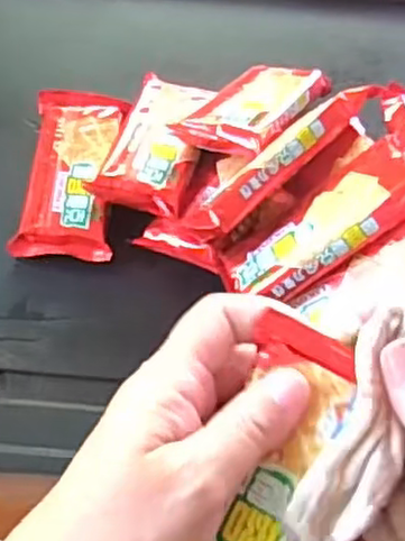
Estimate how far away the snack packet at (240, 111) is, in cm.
46.4
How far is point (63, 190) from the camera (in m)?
0.452
